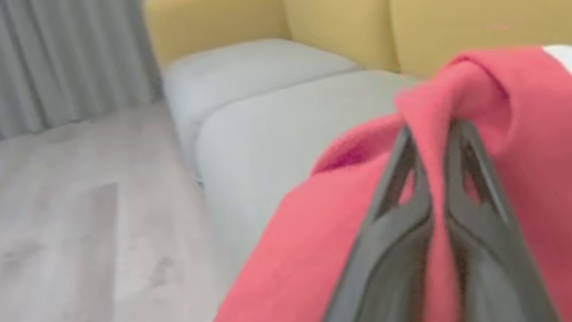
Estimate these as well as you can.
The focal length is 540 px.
* **depth reading for the spot at (42, 46):** 331cm
* **viewer distance to the spot at (380, 10):** 159cm
* **the spot at (118, 181) camera range:** 225cm
* **the spot at (108, 110) compared to the spot at (306, 84), nearer:** The spot at (306, 84)
* **the spot at (233, 9) observed depth:** 263cm
* **the spot at (15, 170) distance from viewpoint:** 271cm
* **estimated 3D distance, the spot at (233, 9) to the spot at (108, 110):** 122cm
